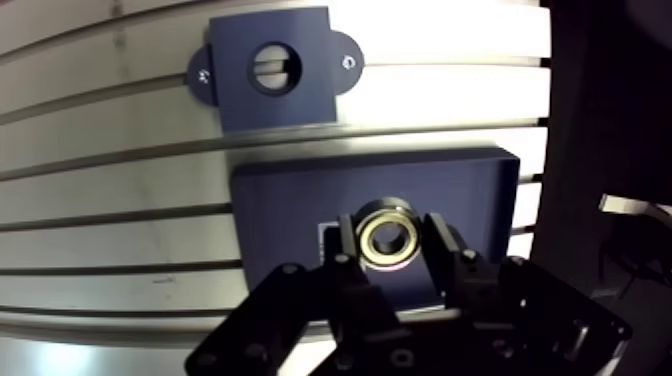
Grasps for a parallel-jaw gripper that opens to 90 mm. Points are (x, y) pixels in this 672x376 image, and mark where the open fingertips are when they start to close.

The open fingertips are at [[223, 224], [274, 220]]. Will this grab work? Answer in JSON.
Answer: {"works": true}

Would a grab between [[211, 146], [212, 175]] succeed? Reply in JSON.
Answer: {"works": false, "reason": "misses"}

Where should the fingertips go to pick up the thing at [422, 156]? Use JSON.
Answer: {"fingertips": [[381, 140], [381, 176]]}

